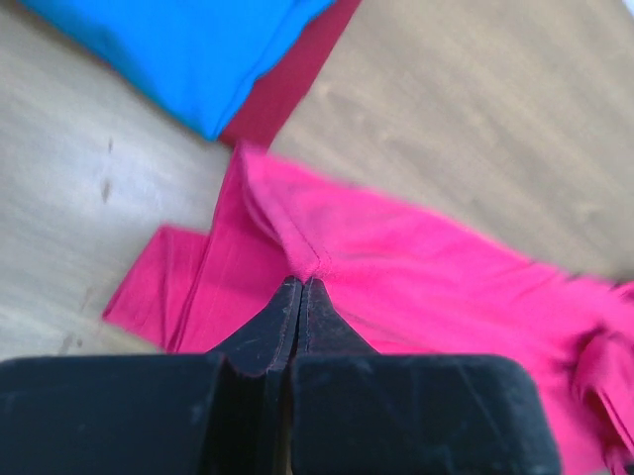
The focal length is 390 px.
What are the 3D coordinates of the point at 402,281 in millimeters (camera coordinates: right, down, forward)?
(60, 28, 280)

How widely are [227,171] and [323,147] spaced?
70 mm

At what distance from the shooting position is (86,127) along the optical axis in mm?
212

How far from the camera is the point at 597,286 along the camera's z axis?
0.371m

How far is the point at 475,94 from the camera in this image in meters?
0.326

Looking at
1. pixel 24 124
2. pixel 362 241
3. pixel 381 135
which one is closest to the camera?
pixel 24 124

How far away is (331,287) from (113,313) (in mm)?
131

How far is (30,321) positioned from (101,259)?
0.047 metres

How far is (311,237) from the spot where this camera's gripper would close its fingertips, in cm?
10.2

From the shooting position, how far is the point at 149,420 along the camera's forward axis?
0.031 m

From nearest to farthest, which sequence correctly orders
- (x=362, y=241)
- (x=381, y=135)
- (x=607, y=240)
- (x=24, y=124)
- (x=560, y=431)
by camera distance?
(x=24, y=124) → (x=362, y=241) → (x=381, y=135) → (x=560, y=431) → (x=607, y=240)

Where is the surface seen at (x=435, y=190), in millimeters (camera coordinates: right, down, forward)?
(93, -42, 311)

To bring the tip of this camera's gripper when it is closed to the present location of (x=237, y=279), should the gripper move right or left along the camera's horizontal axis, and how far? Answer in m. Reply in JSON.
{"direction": "left", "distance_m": 0.045}

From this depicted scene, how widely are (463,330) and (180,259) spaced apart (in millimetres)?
215

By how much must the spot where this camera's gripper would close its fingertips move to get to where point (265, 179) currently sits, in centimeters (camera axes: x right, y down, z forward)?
(-2.7, -5.6, 9.1)

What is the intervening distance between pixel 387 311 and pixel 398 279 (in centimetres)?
2.4

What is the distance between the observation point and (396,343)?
279 millimetres

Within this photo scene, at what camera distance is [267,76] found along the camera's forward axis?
238mm

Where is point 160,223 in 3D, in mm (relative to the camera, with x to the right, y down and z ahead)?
(-94, -12, 229)

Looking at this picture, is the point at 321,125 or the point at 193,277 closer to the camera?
the point at 193,277

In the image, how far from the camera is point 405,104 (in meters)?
0.298

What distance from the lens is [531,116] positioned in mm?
355

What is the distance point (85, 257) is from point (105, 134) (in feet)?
0.231

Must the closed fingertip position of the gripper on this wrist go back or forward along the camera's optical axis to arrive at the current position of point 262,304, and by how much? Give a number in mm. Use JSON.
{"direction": "forward", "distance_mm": 95}

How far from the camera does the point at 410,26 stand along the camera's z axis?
0.979ft

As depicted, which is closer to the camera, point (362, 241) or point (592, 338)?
point (362, 241)

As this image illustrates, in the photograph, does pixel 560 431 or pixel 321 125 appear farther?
pixel 560 431
